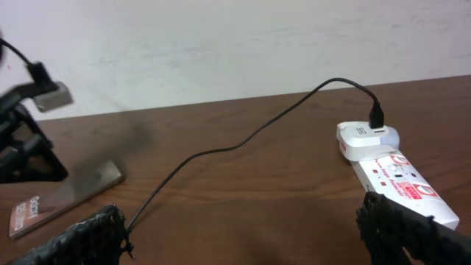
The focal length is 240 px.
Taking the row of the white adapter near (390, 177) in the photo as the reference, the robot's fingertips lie below it.
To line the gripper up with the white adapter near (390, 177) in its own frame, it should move 18.7 cm right and 9.7 cm down.
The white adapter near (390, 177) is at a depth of 28.3 cm.
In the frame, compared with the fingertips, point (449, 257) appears lower.
